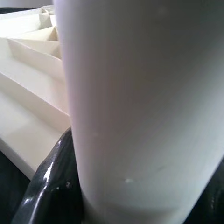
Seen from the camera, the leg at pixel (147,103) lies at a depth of 5.1 cm.
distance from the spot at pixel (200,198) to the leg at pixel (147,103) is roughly 3.5 cm
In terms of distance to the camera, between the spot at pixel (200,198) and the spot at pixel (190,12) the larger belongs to the spot at pixel (200,198).
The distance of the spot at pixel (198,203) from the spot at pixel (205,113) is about 2.9 cm.
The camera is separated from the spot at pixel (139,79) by 4.8 cm.
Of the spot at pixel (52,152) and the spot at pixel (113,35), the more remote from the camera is the spot at pixel (52,152).
